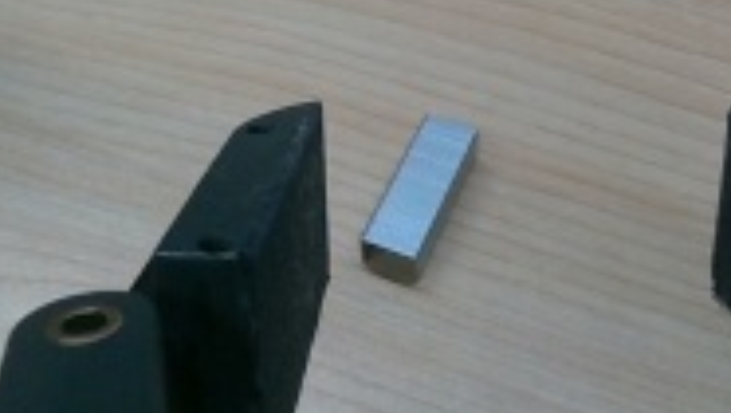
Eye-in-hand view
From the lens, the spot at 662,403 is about sixteen centimetres away.
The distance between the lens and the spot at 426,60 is twenty-one centimetres.
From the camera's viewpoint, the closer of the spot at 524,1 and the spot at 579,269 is the spot at 579,269.
